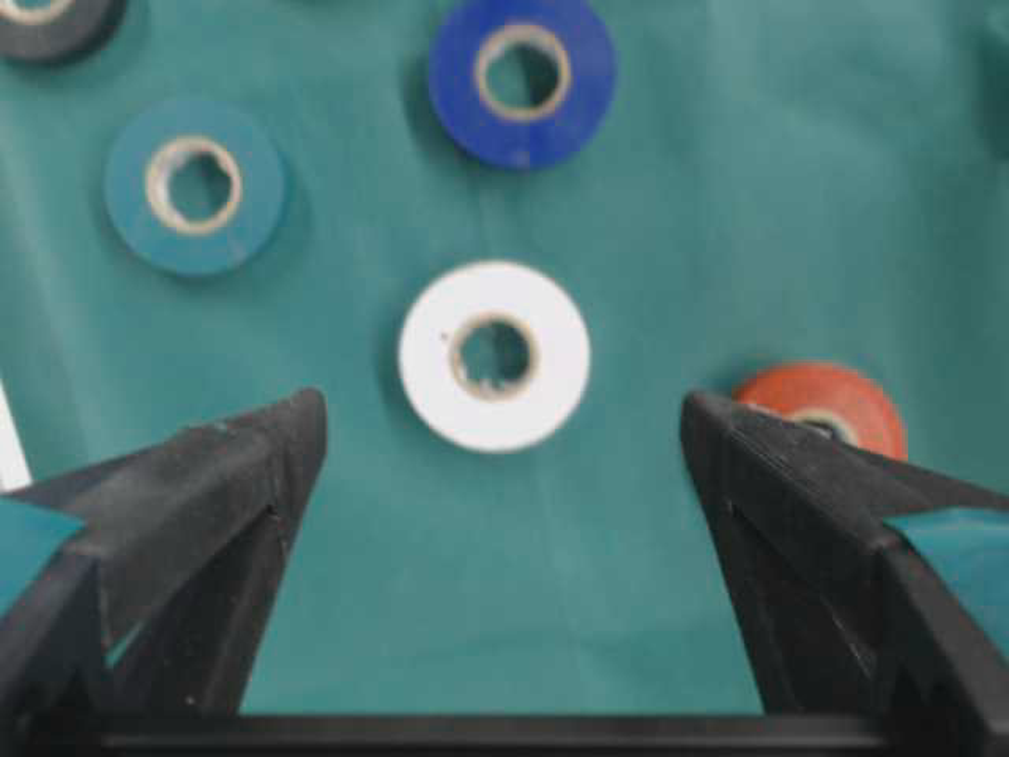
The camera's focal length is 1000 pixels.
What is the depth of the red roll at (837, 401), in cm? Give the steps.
Actual size ≈ 6.4 cm
Edge pixels: (758, 372), (904, 426)
Size in the image = √((904 − 758)² + (426 − 372)²) = 156 px
Depth = focal length × actual size ÷ size in the image = 1000 × 6.4 ÷ 156 = 41.0 cm
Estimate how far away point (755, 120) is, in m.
0.424
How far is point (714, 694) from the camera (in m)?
0.440
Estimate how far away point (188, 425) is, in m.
0.429
